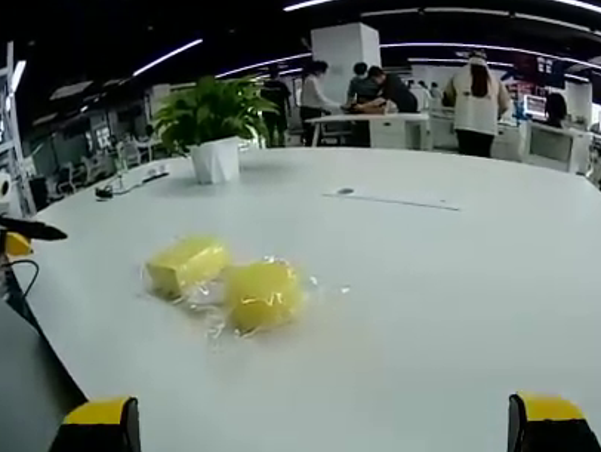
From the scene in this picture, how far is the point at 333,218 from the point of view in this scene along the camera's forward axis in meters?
0.535

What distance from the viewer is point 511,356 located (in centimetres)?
20.7

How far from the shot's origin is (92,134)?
523.9 cm

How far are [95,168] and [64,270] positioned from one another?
614.9 cm

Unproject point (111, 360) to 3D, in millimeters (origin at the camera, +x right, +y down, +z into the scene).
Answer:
(-205, 135, 264)

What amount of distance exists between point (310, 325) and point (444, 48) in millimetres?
6904

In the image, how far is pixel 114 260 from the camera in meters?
0.507

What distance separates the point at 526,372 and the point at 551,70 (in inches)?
133.51

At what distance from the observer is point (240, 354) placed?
0.264 meters

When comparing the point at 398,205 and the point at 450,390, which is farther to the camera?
the point at 398,205

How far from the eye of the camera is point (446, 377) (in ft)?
0.675

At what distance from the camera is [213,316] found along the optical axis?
1.055 ft

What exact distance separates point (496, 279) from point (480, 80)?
8.079ft

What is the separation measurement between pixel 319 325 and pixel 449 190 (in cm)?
49.0

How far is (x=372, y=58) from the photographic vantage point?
5.307 m

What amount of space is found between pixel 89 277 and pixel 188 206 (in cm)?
32.5

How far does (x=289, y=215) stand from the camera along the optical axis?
0.578 m

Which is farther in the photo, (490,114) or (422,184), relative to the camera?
(490,114)

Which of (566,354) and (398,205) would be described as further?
(398,205)

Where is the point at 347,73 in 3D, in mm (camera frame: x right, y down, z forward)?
(812, -2883, 5305)

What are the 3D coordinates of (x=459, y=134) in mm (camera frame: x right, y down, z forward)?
(1333, -825, 2343)

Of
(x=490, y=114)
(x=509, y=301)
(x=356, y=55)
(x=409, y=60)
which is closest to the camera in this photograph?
(x=509, y=301)

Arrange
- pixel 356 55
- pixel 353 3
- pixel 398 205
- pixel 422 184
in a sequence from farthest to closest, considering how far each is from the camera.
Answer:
pixel 356 55 > pixel 353 3 > pixel 422 184 > pixel 398 205
